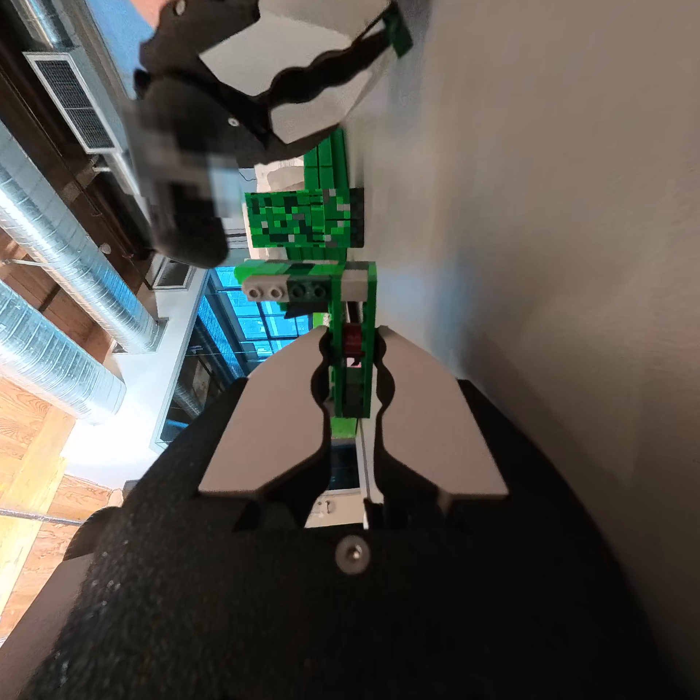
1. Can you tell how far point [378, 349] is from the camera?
~12.1 centimeters
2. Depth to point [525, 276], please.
~7.5 centimeters
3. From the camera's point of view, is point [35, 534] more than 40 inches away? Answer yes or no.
yes
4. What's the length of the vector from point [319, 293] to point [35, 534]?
~356.8 centimeters
